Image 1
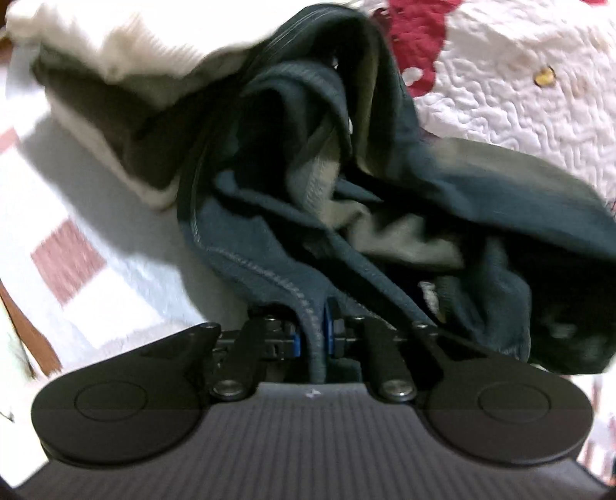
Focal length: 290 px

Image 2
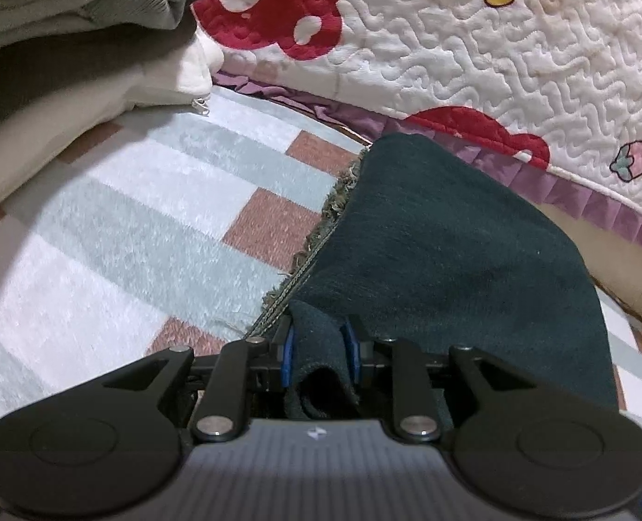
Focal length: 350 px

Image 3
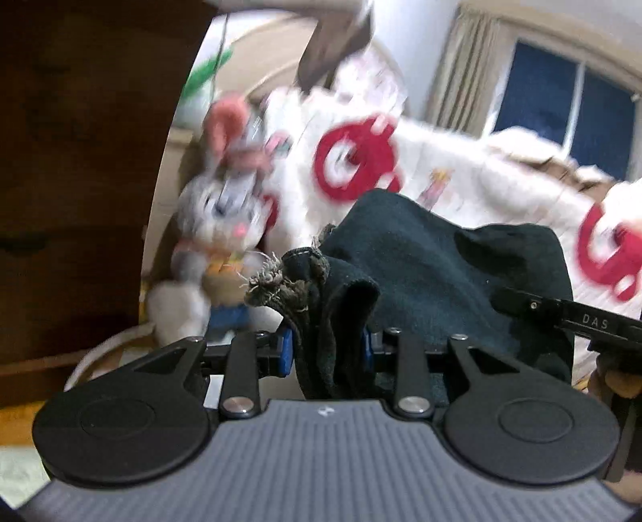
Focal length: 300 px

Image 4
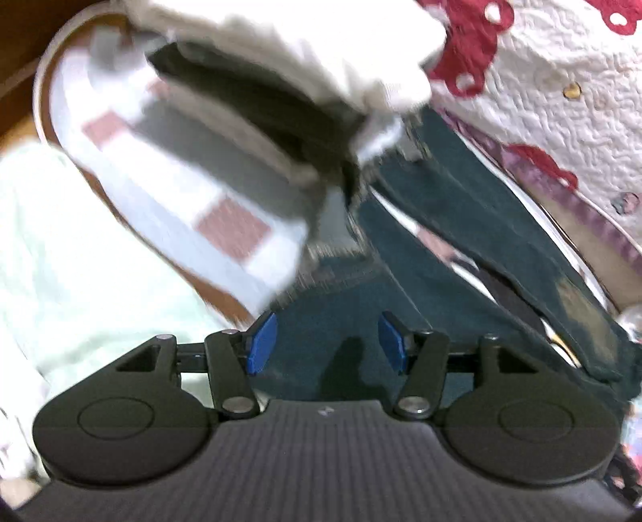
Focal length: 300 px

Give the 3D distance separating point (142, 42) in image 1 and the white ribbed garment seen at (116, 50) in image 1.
1.7 centimeters.
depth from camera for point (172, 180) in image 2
23.3 centimeters.
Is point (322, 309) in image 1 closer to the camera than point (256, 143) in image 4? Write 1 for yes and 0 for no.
1
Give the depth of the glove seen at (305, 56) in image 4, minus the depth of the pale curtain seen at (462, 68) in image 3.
-144.8 centimeters.
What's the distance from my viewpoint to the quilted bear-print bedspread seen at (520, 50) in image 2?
29.2 centimeters.
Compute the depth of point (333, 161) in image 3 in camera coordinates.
64.5 centimeters.
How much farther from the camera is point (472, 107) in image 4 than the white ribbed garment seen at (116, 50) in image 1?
43.1 centimeters.
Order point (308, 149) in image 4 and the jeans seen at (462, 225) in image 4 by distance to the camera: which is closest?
Point (308, 149) in image 4.
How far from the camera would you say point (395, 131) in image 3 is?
59.7 centimeters.
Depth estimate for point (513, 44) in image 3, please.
149.8 centimeters.
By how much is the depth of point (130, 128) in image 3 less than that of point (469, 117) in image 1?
15.5 centimeters.
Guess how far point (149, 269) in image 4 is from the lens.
25.0 centimeters.
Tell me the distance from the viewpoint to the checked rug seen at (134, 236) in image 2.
18.9 centimeters.
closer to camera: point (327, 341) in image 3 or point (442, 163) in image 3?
Point (327, 341) in image 3.
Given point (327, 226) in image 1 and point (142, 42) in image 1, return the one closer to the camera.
Point (142, 42) in image 1.
